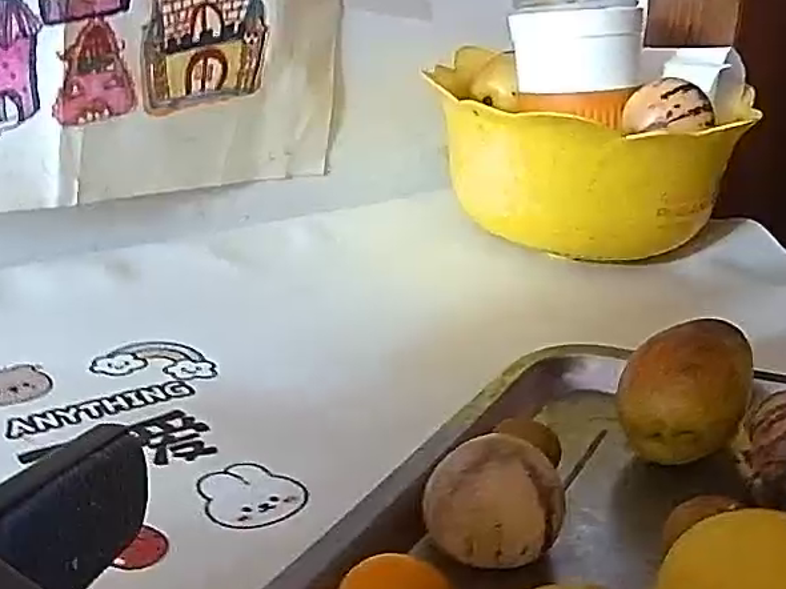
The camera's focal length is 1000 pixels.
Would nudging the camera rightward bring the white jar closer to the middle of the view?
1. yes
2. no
1
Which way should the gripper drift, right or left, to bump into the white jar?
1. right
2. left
1
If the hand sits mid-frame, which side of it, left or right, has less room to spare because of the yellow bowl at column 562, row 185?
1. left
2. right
2
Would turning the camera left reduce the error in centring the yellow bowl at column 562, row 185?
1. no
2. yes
1
